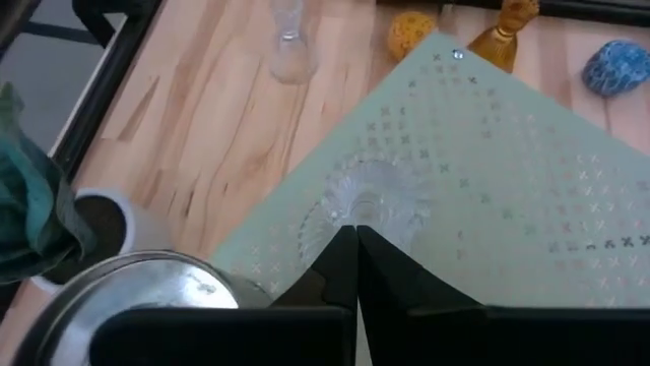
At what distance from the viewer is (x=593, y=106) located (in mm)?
418

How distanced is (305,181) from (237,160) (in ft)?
0.681

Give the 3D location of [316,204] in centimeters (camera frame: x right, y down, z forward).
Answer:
(-0.7, 1.2, 21.6)

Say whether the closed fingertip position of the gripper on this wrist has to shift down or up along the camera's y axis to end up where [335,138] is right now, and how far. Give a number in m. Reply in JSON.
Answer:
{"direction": "up", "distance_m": 0.053}

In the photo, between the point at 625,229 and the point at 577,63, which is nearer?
the point at 625,229

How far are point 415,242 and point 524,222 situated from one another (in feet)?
0.234

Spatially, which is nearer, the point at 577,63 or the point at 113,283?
the point at 113,283

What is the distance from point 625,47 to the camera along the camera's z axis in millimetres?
396

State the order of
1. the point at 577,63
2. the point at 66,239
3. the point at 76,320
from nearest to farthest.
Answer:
the point at 76,320 → the point at 66,239 → the point at 577,63

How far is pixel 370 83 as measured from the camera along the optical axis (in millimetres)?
441

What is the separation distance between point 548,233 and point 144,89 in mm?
492

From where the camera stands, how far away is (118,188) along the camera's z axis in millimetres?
395

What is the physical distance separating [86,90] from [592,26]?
71.2 centimetres

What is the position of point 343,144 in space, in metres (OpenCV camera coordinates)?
(0.012, -0.029, 0.232)

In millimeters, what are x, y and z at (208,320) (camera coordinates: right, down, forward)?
(-13, 14, 35)

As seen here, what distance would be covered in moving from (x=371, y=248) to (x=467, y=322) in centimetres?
4.9

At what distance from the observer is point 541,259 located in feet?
0.654

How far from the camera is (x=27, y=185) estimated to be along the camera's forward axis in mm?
198

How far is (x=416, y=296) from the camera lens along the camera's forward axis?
62 millimetres

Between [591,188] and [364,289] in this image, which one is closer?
[364,289]

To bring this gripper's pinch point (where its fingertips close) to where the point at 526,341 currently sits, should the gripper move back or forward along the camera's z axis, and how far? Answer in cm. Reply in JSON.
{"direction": "back", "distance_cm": 7.4}

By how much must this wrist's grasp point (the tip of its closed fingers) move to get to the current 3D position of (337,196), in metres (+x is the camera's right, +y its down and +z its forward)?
(-0.003, -0.012, 0.108)

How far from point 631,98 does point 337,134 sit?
1.429 ft

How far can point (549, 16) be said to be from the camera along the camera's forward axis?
0.477 m

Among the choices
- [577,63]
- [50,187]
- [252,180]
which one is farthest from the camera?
[577,63]

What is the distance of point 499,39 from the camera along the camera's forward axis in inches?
15.59

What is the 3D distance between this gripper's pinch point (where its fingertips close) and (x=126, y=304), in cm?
8.7
